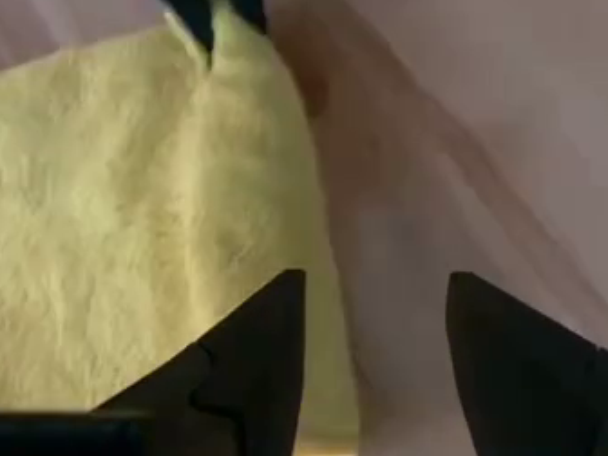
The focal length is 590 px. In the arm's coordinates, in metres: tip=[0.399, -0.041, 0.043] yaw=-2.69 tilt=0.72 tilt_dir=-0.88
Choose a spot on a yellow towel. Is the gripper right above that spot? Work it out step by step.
Yellow towel: pixel (98, 187)
Going straight down, the gripper lands at: (412, 333)
Error right in the picture ≈ -0.091 m
Error up in the picture ≈ 0.044 m
Picture right, in the arm's axes = (cos(yaw), sin(yaw)) = (cos(-2.69), sin(-2.69)) = (-0.900, -0.436)
Picture up, in the arm's axes = (-sin(yaw), cos(yaw)) = (0.436, -0.900)
Move = error right × picture right + error up × picture up = -0.091 × (-0.900, -0.436) + 0.044 × (0.436, -0.900) = (0.101, 0.000) m
New position = tip + move = (0.399, -0.041) + (0.101, 0.000) = (0.500, -0.041) m
Length of the move = √(0.101² + 0.000²) = 0.101 m
Lined up (within 0.02 m)? 0.101 ≥ 0.02, so no
